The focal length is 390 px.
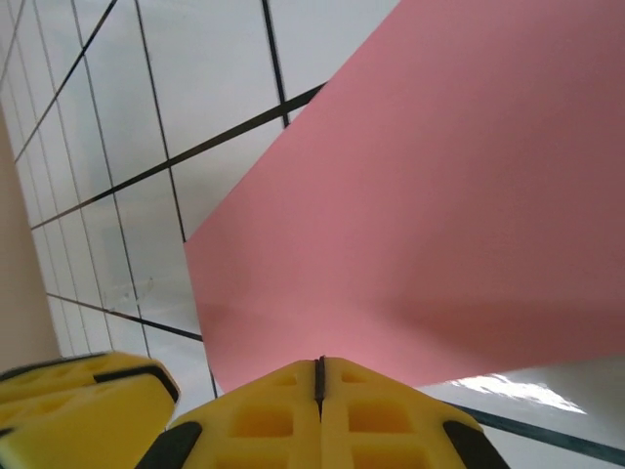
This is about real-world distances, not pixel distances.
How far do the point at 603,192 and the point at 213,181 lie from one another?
148mm

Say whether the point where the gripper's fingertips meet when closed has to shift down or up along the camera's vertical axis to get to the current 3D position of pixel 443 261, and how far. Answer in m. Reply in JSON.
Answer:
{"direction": "up", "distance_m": 0.028}

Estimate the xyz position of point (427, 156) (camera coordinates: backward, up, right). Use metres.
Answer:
(-0.102, 0.022, 0.030)

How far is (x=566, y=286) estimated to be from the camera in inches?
3.30

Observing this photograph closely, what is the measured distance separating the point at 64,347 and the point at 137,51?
0.515 m

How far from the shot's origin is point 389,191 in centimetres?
11.2

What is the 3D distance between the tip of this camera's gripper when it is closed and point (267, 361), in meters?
0.089

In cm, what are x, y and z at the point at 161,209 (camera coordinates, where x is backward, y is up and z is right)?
(-22.7, 1.7, -8.9)

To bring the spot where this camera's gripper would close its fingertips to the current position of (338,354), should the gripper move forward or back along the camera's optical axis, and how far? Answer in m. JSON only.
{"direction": "forward", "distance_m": 0.048}

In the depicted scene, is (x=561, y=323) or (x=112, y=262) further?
(x=112, y=262)

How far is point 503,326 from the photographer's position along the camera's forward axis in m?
0.096

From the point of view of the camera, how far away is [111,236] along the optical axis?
1.000 ft

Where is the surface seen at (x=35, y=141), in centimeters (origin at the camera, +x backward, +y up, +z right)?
(-44.1, 11.3, -32.0)

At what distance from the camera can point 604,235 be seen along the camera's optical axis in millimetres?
77

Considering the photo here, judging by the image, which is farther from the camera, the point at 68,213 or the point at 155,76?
the point at 68,213

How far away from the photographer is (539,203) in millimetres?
85

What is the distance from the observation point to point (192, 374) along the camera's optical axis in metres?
0.241

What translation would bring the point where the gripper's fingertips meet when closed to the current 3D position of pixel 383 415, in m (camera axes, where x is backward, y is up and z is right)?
(0.021, 0.001, 0.011)

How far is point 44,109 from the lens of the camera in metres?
0.388

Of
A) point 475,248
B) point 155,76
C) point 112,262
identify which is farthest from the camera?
point 112,262

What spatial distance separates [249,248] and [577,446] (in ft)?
0.419

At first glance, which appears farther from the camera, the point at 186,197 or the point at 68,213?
the point at 68,213

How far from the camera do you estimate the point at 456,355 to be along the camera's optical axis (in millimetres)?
106

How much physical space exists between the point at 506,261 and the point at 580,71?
0.042m

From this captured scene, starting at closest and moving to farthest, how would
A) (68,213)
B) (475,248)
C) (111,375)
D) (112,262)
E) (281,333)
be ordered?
(475,248) → (111,375) → (281,333) → (112,262) → (68,213)

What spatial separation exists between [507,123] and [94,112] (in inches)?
11.45

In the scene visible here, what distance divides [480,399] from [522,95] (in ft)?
0.253
